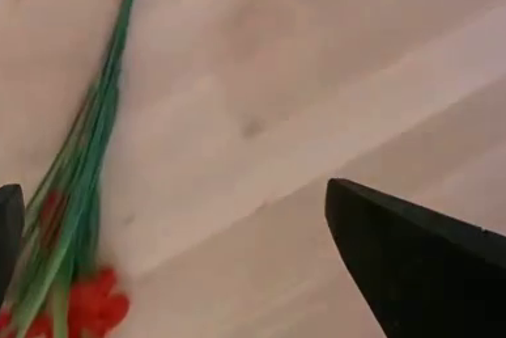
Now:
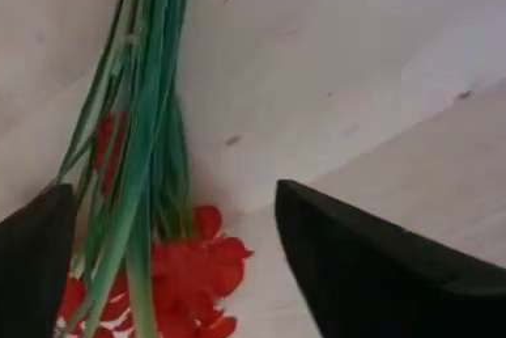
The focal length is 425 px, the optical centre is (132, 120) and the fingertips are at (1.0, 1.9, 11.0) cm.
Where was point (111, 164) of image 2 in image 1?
[51, 224]
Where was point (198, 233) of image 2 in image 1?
[99, 284]
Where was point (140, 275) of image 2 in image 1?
[62, 298]
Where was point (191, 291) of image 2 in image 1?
[91, 322]
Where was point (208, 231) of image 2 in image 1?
[106, 281]
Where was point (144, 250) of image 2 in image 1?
[67, 282]
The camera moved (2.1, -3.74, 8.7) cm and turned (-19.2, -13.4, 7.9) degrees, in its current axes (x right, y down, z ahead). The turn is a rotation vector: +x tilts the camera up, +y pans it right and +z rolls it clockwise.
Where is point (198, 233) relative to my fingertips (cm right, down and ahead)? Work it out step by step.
In image 1: (99, 284)
Lens distortion: small
Without the rotation = (99, 284) rotated by (19.2, 13.4, -7.9) degrees = (211, 131)
Shift in y = 131 - 233 = -102 px
Pixels from centre = 131 - 120 = 11 px
Depth = (focal length · move down - pixels from centre · move ahead) / shift = (425 · (-3.74) - 11 · 8.7) / (-102) = (-1589.5 - 95.7) / (-102) = -1685.2 / (-102) = 16.5 cm
Right of the camera = (x - centre x) · depth / focal length = (198 - 132) · 16.5 / 425 = 2.6 cm
Down from the camera = (y - centre y) · depth / focal length = (233 - 120) · 16.5 / 425 = 4.4 cm
From the fingertips = (right, down, depth) - fingertips = (2.6, 4.4, 16.5) - (1.0, 1.9, 11.0) = (1.6, 2.5, 5.5) cm
Between the fingers? no
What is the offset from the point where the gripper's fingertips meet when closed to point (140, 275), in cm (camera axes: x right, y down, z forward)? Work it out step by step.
In image 1: (62, 298)
Lens distortion: small
Without the rotation = (62, 298) rotated by (19.2, 13.4, -7.9) degrees = (178, 146)
Shift in y = 146 - 275 = -129 px
Pixels from centre = 146 - 120 = 26 px
Depth = (focal length · move down - pixels from centre · move ahead) / shift = (425 · (-3.74) - 26 · 8.7) / (-129) = (-1589.5 - 226.2) / (-129) = -1815.7 / (-129) = 14.1 cm
Right of the camera = (x - centre x) · depth / focal length = (140 - 132) · 14.1 / 425 = 0.3 cm
Down from the camera = (y - centre y) · depth / focal length = (275 - 120) · 14.1 / 425 = 5.1 cm
From the fingertips = (right, down, depth) - fingertips = (0.3, 5.1, 14.1) - (1.0, 1.9, 11.0) = (-0.7, 3.2, 3.1) cm
Between the fingers? no
